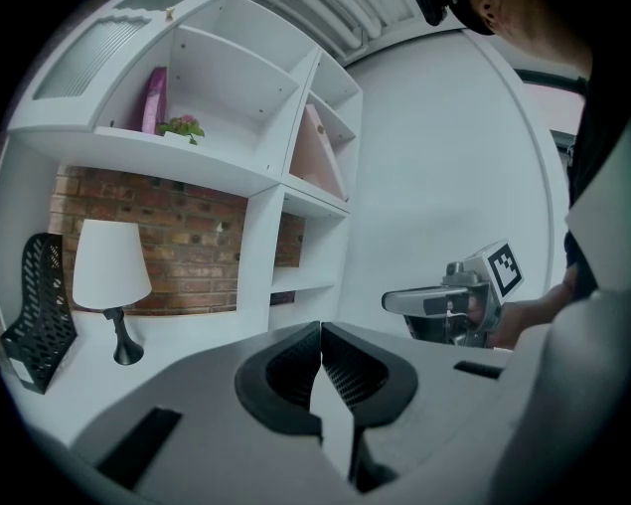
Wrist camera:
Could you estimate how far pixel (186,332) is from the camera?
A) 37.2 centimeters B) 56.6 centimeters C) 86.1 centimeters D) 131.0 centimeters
A)
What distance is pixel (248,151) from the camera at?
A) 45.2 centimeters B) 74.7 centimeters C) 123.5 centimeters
A)
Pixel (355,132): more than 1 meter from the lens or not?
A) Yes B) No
B)
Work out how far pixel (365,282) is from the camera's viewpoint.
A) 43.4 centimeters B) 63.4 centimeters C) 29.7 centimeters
B)
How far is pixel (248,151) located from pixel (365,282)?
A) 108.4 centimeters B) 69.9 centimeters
B)
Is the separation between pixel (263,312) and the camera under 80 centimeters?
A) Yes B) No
A)
